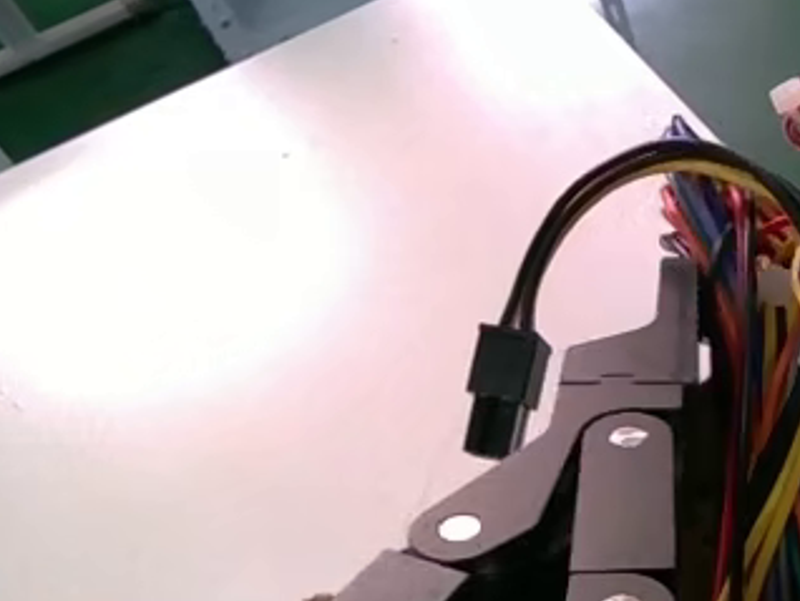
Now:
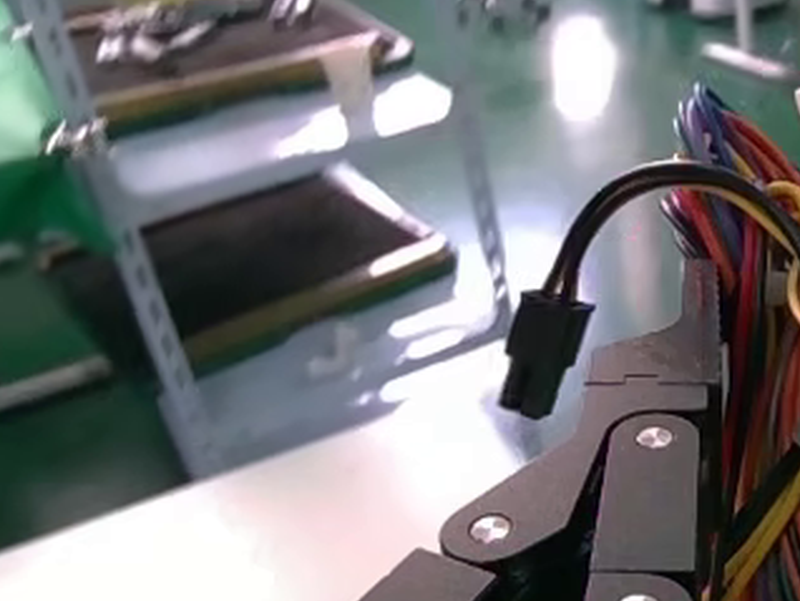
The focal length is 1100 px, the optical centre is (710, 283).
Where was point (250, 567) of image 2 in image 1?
[282, 165]
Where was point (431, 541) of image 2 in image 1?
[501, 117]
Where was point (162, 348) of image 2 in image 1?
out of view
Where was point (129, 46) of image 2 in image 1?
out of view
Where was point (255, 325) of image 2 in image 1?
out of view
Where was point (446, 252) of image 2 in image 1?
out of view
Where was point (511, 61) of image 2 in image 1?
out of view
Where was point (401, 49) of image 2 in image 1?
out of view
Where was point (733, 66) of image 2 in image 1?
out of view
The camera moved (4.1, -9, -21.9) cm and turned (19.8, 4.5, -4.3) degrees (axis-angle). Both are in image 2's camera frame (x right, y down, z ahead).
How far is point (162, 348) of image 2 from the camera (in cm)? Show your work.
Same point in image 1: out of view, so can't triangulate
Depth ≈ 146.4 cm
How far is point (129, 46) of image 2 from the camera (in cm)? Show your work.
Same point in image 1: out of view, so can't triangulate
Depth ≈ 180.0 cm
